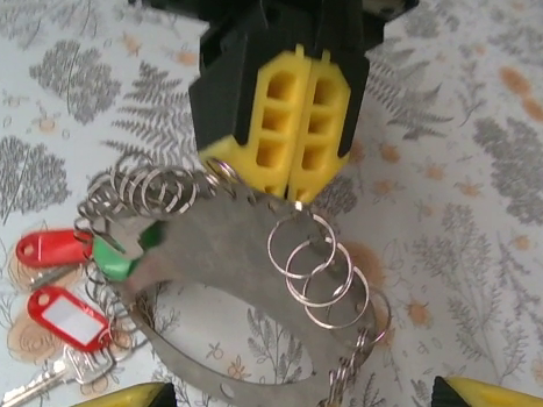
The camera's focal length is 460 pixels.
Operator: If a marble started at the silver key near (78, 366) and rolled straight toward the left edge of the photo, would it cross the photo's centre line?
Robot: No.
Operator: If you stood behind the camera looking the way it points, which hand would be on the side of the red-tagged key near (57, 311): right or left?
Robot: Left.
